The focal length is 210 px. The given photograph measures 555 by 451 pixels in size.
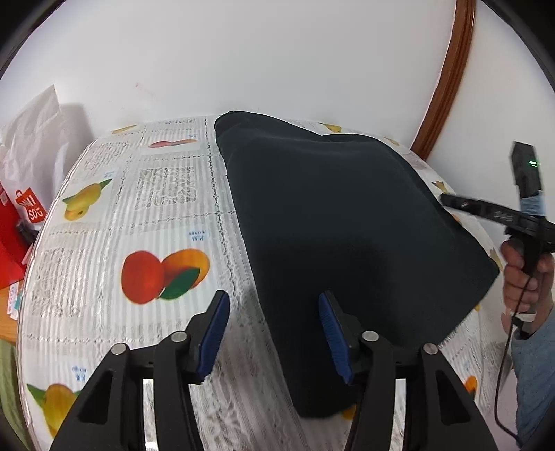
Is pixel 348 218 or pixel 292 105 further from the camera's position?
pixel 292 105

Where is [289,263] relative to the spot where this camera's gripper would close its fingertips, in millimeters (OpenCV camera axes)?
(10, -19, 16)

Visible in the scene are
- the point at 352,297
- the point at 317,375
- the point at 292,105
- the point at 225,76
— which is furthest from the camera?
the point at 292,105

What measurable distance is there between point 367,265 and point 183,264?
0.499ft

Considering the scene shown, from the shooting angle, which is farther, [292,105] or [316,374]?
[292,105]

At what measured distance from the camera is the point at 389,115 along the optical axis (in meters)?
0.517

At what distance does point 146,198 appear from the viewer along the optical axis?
21.3cm

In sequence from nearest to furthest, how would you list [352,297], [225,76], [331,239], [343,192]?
[352,297] < [331,239] < [343,192] < [225,76]

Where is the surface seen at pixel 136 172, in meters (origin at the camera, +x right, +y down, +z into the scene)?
(-0.190, -0.092, 0.238)

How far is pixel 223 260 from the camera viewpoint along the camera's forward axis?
0.184 metres

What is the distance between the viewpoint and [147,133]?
0.314m

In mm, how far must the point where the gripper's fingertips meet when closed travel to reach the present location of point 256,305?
39

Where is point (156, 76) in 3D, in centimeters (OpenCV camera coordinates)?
(-23.7, -32.6, 28.3)

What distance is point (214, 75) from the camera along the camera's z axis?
0.328 meters

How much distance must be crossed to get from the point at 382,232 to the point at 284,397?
0.157 meters

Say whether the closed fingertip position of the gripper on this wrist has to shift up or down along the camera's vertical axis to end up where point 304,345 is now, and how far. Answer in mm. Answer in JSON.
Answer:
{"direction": "down", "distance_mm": 29}

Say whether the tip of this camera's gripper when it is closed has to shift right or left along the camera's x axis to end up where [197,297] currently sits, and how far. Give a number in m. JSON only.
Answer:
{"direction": "left", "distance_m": 0.061}

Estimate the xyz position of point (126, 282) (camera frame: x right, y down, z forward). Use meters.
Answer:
(-0.128, 0.037, 0.148)

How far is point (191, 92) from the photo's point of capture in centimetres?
34.0

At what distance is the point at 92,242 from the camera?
0.530 feet

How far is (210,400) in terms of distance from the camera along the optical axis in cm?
10.8

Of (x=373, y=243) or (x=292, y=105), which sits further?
(x=292, y=105)

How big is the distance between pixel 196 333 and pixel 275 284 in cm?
6.8

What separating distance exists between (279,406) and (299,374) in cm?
3.5

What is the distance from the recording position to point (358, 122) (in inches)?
20.42

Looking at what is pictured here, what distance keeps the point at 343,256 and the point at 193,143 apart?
0.295 metres

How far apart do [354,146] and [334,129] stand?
10.34 inches
